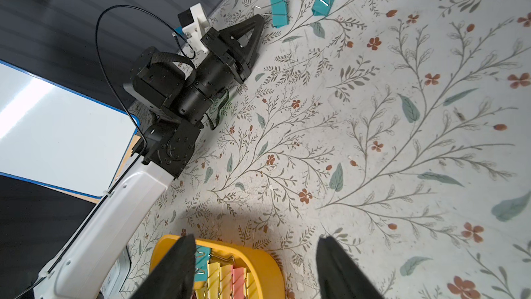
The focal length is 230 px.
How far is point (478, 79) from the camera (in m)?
0.22
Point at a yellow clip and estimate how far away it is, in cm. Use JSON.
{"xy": [215, 266], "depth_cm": 35.7}
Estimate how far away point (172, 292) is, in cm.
7.3
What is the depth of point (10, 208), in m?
0.62
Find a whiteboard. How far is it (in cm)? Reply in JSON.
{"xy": [24, 129], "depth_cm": 43.3}
